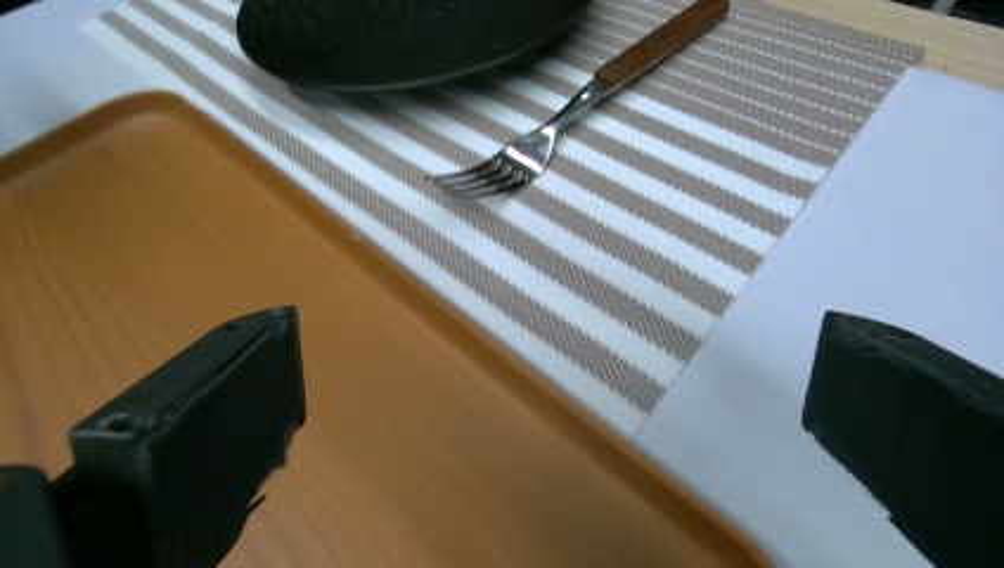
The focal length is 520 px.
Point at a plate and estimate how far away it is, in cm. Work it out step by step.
Location: (332, 43)
Opposite edges: (242, 46), (545, 46)
Size in the image = 545 - 242 = 303 px
Actual size ≈ 16.1 cm
Distance from the camera = focal length · actual size / size in the image = 520 · 16.1 / 303 = 27.6 cm
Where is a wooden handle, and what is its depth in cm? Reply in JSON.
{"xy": [621, 69], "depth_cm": 24.3}
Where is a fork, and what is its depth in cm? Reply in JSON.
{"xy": [522, 159], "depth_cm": 23.0}
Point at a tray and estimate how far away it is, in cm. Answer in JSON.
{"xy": [455, 469], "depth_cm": 15.5}
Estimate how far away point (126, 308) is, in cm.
20.3
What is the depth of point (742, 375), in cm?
16.6
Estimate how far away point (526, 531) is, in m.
0.143
